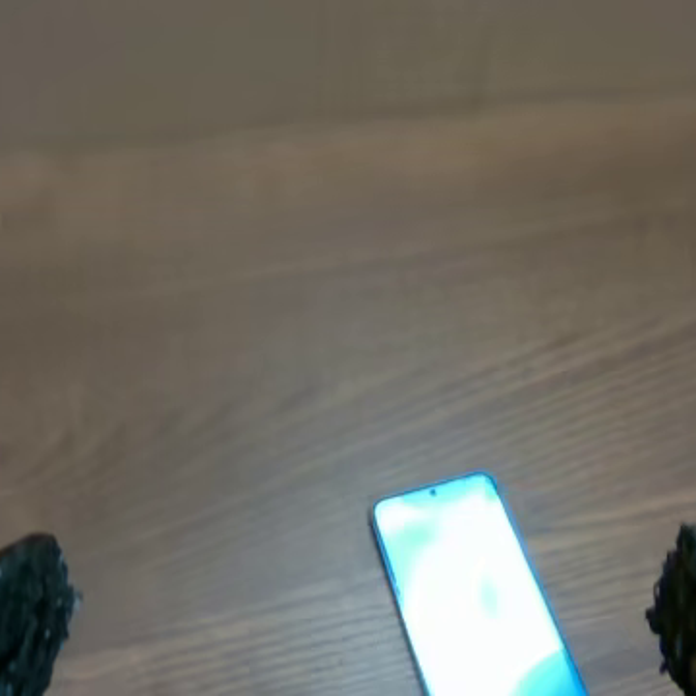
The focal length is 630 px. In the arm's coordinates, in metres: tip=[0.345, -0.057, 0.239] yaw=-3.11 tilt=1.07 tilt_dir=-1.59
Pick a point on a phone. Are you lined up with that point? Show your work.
Phone: at (482, 631)
Spot straight below the gripper: below the image
Error right in the image: about 0.080 m
Error up in the image: about 0.038 m
Image right, in the arm's axes = (cos(yaw), sin(yaw)) = (cos(-3.11), sin(-3.11)) = (-1.000, -0.032)
Image up, in the arm's axes = (-sin(yaw), cos(yaw)) = (0.032, -1.000)
Move = error right * image right + error up * image up = 0.080 * (-1.000, -0.032) + 0.038 * (0.032, -1.000) = (-0.079, -0.041) m
New position = tip + move = (0.345, -0.057) + (-0.079, -0.041) = (0.266, -0.098) m
Length of the move = sqrt((-0.079)^2 + (-0.041)^2) = 0.089 m
Lined up (within 0.02 m)? 0.089 >= 0.02, so no
